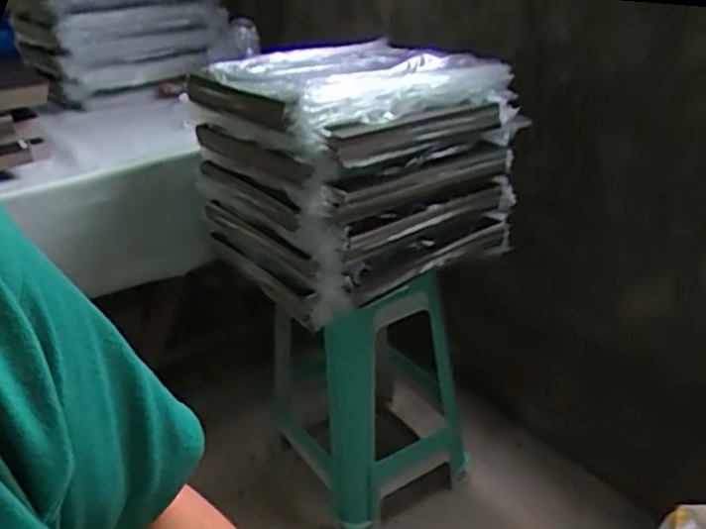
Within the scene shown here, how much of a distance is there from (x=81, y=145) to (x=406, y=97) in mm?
943

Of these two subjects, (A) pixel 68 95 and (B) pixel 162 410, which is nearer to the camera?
(B) pixel 162 410

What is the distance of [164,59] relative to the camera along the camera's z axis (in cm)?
175.0

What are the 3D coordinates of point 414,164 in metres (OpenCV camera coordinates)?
(0.106, -0.171, 1.117)

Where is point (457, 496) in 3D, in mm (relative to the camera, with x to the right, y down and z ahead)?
(252, 560, 1573)

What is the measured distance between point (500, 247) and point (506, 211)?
77 millimetres

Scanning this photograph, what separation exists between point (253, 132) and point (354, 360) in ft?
1.530

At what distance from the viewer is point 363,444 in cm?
141.6

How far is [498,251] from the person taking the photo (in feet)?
4.317

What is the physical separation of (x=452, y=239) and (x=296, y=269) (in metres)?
0.294

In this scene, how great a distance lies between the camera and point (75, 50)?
1.676m

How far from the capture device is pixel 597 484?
1.645 metres

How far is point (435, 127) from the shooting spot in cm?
109.1

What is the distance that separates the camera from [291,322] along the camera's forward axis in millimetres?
1615

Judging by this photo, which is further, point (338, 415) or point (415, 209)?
point (338, 415)

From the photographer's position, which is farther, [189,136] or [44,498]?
[189,136]

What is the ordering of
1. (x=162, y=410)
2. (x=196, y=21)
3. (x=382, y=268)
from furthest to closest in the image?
(x=196, y=21)
(x=382, y=268)
(x=162, y=410)

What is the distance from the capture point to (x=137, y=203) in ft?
4.970

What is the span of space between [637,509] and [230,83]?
135.2 centimetres

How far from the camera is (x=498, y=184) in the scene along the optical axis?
125.6 centimetres

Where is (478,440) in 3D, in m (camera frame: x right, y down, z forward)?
(0.335, 0.470, 1.743)

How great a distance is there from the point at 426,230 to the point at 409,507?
0.772 m

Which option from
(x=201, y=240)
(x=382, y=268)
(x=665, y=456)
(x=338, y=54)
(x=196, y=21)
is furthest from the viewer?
(x=196, y=21)
